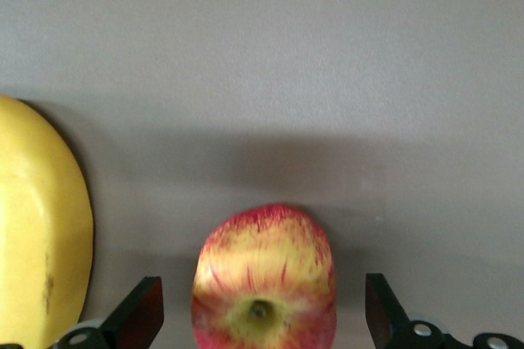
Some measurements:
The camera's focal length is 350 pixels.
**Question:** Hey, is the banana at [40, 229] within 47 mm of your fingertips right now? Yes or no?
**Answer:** no

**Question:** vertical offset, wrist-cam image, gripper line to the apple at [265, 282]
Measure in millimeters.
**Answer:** up by 13 mm

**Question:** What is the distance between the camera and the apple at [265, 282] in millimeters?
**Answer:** roughly 136 mm

